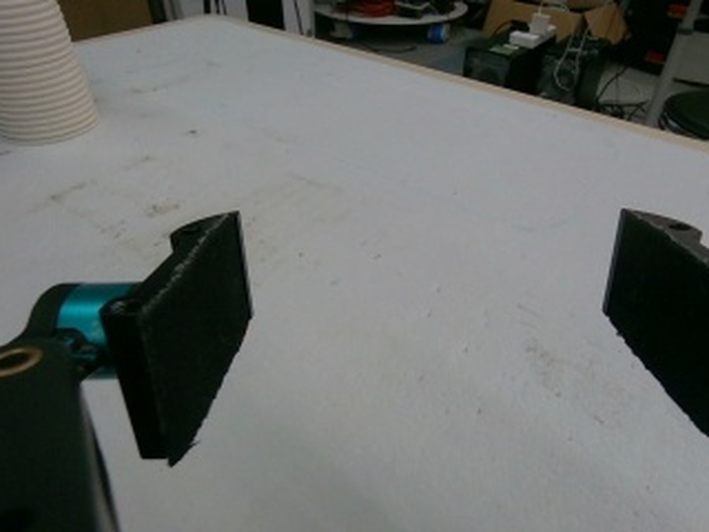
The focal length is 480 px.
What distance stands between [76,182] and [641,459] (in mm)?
373

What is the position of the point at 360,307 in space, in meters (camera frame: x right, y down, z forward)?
(0.003, 0.021, 0.248)

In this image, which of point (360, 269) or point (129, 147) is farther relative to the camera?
point (129, 147)

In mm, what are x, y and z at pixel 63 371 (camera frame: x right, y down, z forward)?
(-37, 14, 65)

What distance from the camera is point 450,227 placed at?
300 mm

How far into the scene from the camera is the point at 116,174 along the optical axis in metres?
0.36

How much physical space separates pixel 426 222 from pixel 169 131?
24.0cm

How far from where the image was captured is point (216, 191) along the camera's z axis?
336 millimetres

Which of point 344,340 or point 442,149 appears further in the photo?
point 442,149

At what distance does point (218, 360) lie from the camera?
0.10 metres

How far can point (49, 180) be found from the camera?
0.35 m

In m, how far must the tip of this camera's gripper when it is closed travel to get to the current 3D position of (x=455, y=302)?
0.14

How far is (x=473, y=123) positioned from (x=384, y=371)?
0.28 m

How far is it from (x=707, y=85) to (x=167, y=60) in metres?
1.69

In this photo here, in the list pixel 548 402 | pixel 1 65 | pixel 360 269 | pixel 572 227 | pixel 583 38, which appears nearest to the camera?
pixel 548 402

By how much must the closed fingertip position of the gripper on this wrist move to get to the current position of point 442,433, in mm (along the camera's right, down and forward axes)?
(18, 61, 81)

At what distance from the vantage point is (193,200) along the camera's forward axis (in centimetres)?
32.8

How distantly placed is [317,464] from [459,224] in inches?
6.87

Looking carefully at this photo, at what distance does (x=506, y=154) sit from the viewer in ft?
1.23

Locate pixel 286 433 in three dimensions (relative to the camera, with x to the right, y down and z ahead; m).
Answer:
(-0.027, 0.067, 0.195)

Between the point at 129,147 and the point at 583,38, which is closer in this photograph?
the point at 129,147

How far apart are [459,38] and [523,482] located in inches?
132.49

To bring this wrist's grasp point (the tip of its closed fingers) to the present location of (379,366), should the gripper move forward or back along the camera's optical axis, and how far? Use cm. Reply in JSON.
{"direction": "forward", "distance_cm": 10.7}

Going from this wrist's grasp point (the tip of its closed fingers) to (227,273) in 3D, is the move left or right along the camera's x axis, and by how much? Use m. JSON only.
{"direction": "left", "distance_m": 0.043}

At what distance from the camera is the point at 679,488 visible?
17.1cm

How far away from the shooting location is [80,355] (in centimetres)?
7.8

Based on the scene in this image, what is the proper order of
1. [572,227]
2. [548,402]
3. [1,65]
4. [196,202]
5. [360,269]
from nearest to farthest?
1. [548,402]
2. [360,269]
3. [572,227]
4. [196,202]
5. [1,65]
